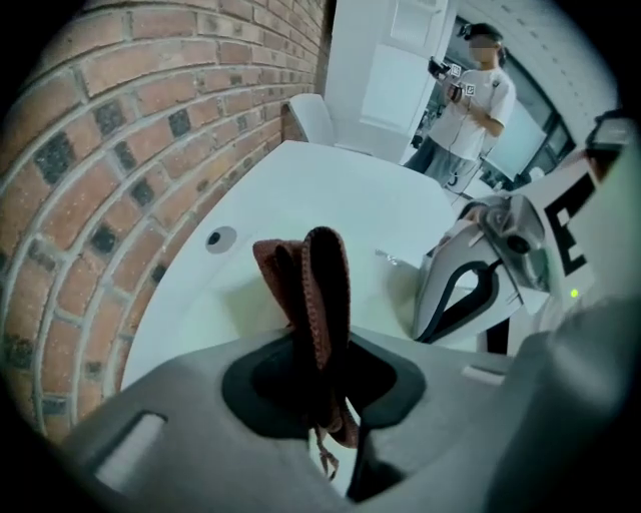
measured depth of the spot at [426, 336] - 10.9 cm
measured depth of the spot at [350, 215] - 29.1 cm
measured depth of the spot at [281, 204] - 29.0 cm
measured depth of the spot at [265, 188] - 31.4 cm
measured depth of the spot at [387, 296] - 14.9 cm
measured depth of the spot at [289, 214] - 27.7 cm
